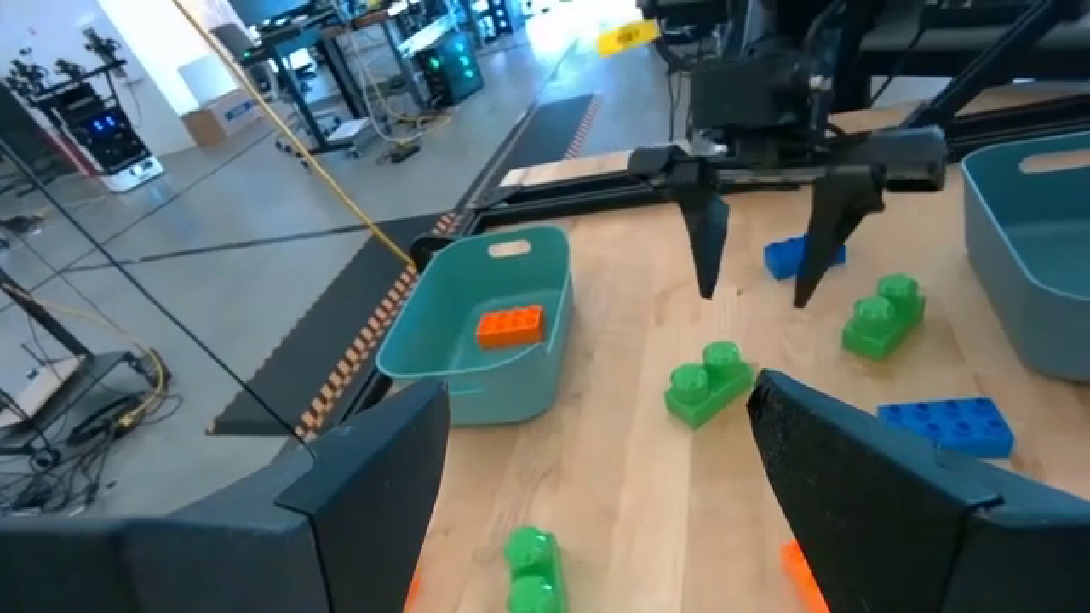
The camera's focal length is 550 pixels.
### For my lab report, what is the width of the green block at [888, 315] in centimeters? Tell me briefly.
The green block at [888, 315] has a width of 4.4 cm.

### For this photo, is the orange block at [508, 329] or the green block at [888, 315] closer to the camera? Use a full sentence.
Comparing the orange block at [508, 329] with the green block at [888, 315], the nearer to the camera is the green block.

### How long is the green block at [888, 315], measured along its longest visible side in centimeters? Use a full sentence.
The longest visible dimension of the green block at [888, 315] is 6.7 cm.

